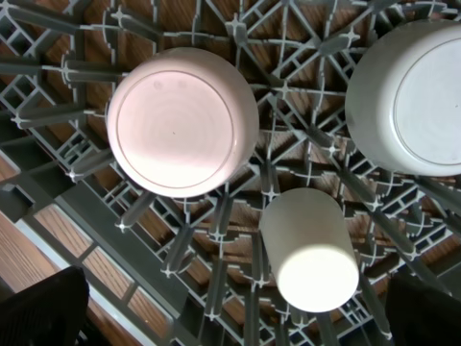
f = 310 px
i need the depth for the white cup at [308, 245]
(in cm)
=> 21.1 centimetres
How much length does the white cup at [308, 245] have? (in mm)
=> 100 millimetres
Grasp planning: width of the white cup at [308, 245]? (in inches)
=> 2.4 inches
